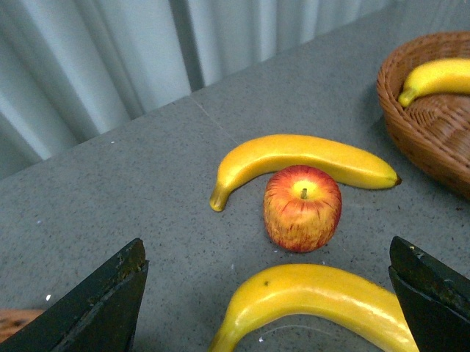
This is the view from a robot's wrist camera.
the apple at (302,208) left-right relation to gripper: right
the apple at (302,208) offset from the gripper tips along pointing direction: 10.9 cm
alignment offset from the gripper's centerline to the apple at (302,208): right: 4.4 cm, then down: 6.4 cm
